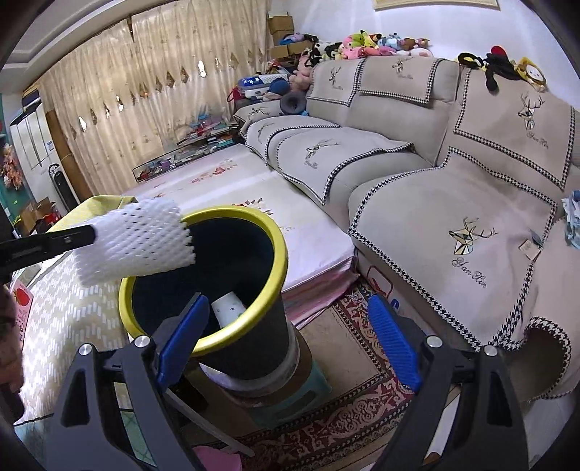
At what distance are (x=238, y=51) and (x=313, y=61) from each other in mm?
1038

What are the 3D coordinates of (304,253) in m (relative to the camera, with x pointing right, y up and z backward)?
(0.068, -0.064, -0.908)

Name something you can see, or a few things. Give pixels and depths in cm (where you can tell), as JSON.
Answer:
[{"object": "white paper cup", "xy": [228, 312], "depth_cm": 38.9}, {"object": "foam net", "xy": [134, 241]}, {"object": "yellow-rimmed trash bin", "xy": [268, 236], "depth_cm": 28.5}]

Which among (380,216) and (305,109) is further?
(305,109)

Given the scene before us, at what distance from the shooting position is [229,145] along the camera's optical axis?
7.426ft

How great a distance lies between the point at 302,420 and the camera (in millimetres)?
575

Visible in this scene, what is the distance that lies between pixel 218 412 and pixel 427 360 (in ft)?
2.86

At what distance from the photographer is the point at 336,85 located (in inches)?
55.53

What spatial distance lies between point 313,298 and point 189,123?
2581 millimetres

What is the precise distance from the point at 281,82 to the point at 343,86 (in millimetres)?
762

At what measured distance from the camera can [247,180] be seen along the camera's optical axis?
1.53 metres

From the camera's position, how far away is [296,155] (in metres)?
1.10

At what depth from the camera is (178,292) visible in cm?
35.0

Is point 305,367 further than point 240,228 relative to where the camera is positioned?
Yes

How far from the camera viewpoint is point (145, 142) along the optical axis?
86.69 inches

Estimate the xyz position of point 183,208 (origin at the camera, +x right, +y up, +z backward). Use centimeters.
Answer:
(-70.4, 19.2, -138.1)

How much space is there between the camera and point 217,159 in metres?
2.02

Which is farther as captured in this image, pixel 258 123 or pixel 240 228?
pixel 258 123
